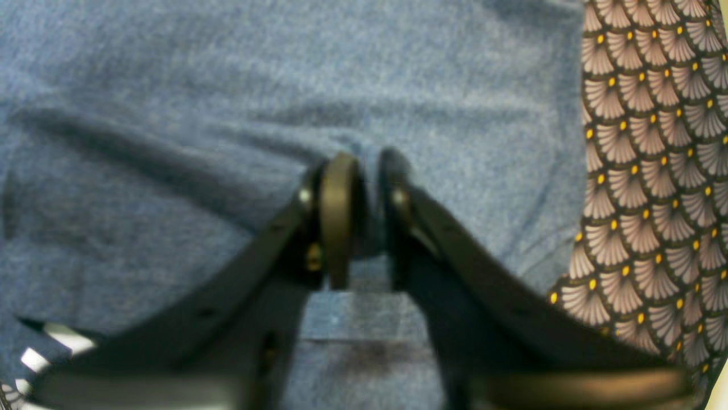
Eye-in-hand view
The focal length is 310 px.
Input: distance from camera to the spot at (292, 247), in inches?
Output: I'd estimate 3.2 inches.
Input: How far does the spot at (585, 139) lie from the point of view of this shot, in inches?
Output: Somewhere near 7.3 inches.
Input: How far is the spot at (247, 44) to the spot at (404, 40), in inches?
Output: 3.1 inches or so.
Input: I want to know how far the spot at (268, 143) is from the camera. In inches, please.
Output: Close to 5.8 inches.
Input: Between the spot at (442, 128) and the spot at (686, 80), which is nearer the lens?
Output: The spot at (442, 128), it seems.
